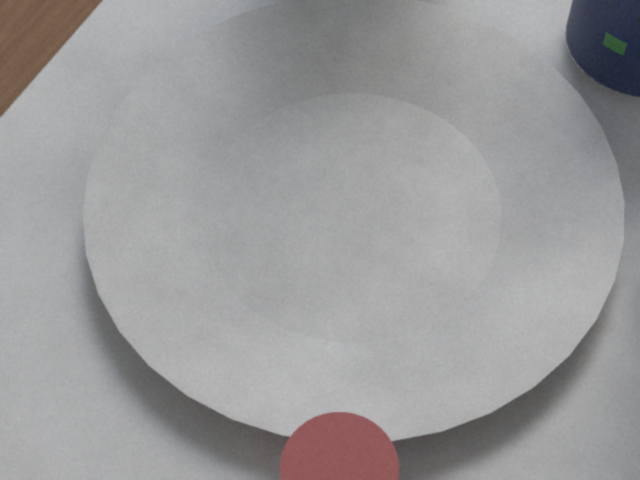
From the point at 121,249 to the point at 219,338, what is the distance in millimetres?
52

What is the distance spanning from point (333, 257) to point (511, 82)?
107 mm

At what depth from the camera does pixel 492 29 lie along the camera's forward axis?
447mm

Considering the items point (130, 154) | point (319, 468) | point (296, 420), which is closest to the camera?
point (319, 468)

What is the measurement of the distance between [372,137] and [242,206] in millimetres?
62

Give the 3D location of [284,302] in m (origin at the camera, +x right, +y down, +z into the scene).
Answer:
(-0.013, 0.023, 0.396)

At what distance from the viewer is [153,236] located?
1.326 feet

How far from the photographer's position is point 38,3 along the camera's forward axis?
61.38 inches

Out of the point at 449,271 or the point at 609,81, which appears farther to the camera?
the point at 609,81

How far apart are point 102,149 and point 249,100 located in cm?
6.5

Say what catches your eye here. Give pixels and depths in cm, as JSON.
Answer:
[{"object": "plate", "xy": [353, 216], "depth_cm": 41.6}]

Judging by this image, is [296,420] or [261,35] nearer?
[296,420]

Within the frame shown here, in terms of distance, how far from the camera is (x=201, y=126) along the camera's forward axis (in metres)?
0.43

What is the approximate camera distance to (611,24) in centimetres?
42.0

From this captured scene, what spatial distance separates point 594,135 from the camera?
0.42 meters

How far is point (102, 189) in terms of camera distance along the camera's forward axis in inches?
16.11

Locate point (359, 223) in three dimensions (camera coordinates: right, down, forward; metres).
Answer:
(0.015, -0.006, 0.414)

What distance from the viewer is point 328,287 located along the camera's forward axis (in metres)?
0.40
